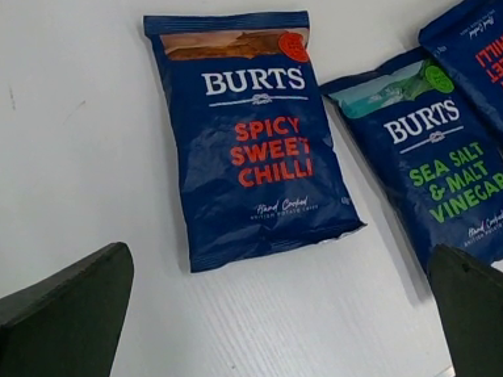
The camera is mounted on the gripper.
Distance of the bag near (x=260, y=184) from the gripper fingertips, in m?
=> Roughly 0.217 meters.
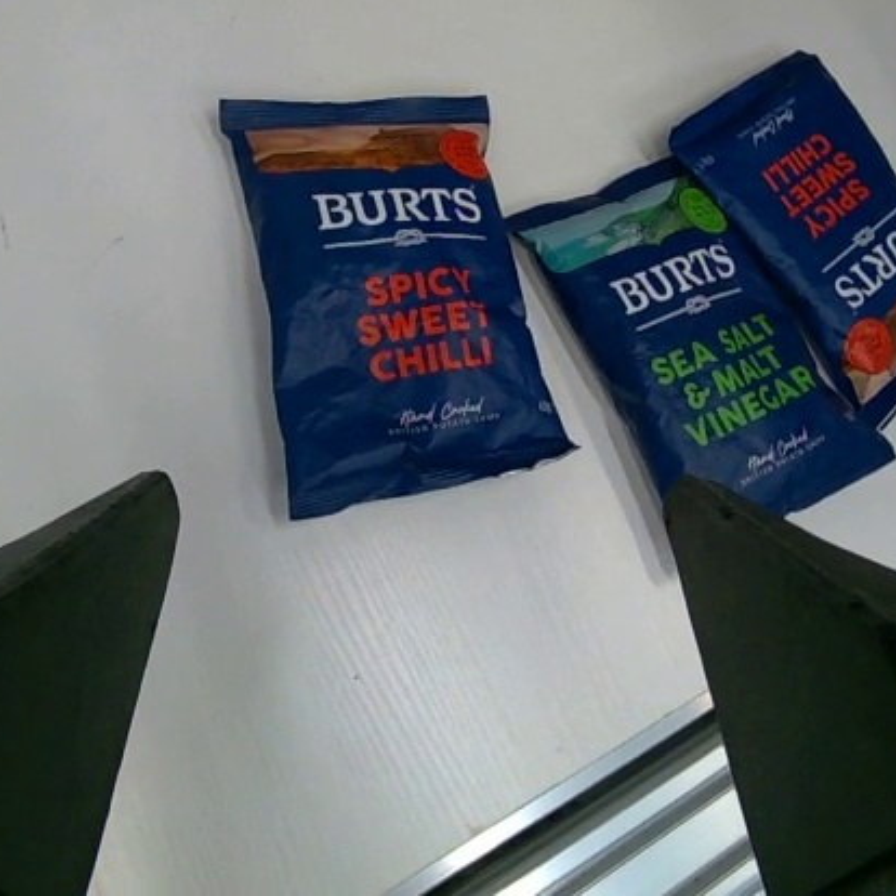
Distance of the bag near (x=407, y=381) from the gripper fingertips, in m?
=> Roughly 0.218 meters.
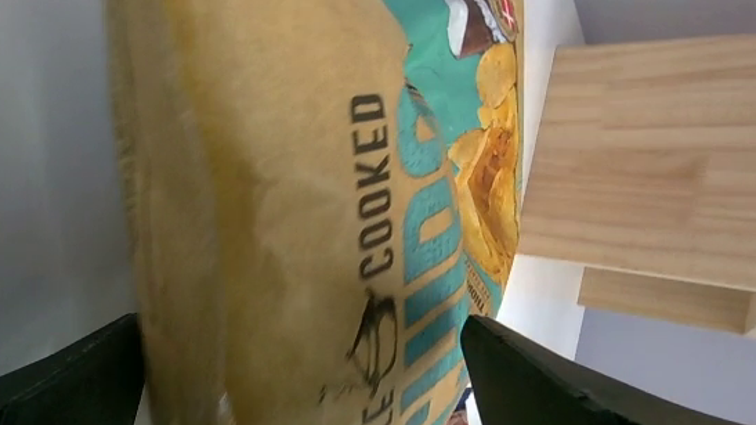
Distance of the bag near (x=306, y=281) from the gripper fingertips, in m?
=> Roughly 0.048 meters.
